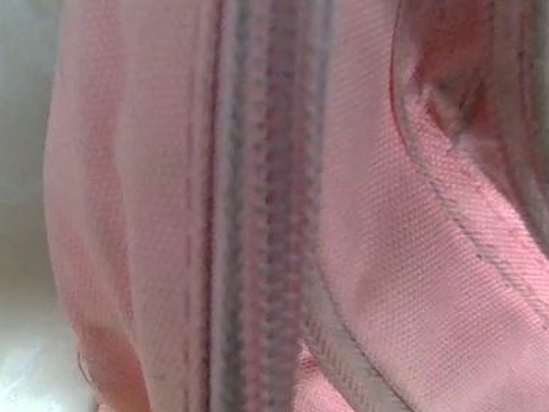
What is the depth value of the spot at pixel x=55, y=405? [inches] Just the number. 4.6
What's the distance from my viewpoint to the spot at pixel x=504, y=6? [inches] Just the number. 5.0
depth from camera for the spot at pixel x=264, y=227
[inches] Just the number. 2.4
Which is farther from the spot the photo was taken from, the spot at pixel x=428, y=150 or the spot at pixel x=78, y=312? spot at pixel x=428, y=150
How far is the spot at pixel x=428, y=150 located from the spot at pixel x=78, y=312? [inches] Just the number. 3.1
dist the spot at pixel x=504, y=6 to the spot at pixel x=264, y=227? [inches] Just the number. 3.6
Can you tell if the spot at pixel x=344, y=379 is more than 9 inches away from the camera? no
